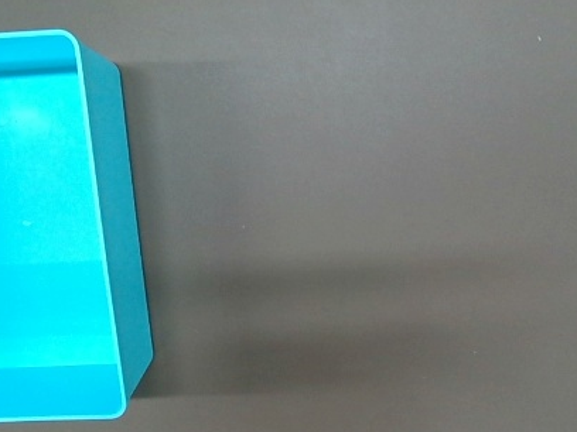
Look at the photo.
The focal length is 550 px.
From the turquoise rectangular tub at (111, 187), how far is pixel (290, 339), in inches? Estimated: 9.0 inches.
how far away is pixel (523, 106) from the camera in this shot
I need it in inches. Approximately 20.0 inches.
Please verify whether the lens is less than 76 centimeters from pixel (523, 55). Yes
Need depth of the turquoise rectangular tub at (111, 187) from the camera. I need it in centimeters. Roughly 48.5 centimeters.
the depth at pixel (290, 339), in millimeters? About 559 millimeters.
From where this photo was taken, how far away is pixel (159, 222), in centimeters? Looks like 55.3 centimeters.
